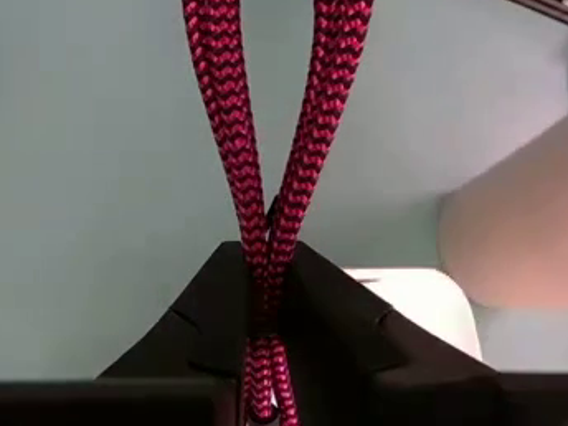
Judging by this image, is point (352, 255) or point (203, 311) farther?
point (352, 255)

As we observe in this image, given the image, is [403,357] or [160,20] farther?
[160,20]

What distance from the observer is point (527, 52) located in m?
0.498

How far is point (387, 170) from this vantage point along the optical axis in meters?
0.397

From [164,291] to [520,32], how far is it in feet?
1.324

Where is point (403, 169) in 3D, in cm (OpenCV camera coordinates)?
(8.6, -3.3, 40.4)

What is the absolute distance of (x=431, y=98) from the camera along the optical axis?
0.433 metres

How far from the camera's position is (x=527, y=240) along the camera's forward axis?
0.333m

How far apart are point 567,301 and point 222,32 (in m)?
0.323

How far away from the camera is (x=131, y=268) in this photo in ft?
0.983

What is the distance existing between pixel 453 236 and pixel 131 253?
0.228 m

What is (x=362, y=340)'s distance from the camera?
0.228 feet

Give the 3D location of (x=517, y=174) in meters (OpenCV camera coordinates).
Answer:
(0.140, -0.024, 0.341)

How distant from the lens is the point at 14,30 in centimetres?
30.1

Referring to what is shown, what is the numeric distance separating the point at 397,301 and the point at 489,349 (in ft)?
0.463

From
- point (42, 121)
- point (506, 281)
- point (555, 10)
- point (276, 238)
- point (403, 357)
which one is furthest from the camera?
point (555, 10)

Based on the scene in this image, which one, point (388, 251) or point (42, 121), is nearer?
point (42, 121)

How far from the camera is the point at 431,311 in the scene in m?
0.296

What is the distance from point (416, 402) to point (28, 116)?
0.298 m

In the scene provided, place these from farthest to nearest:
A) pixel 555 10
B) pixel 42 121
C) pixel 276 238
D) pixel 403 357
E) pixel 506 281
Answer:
pixel 555 10 > pixel 506 281 > pixel 42 121 > pixel 276 238 > pixel 403 357

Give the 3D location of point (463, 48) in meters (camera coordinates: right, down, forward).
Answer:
(0.150, -0.140, 0.464)

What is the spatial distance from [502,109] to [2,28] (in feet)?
1.275

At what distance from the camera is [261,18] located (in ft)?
1.243
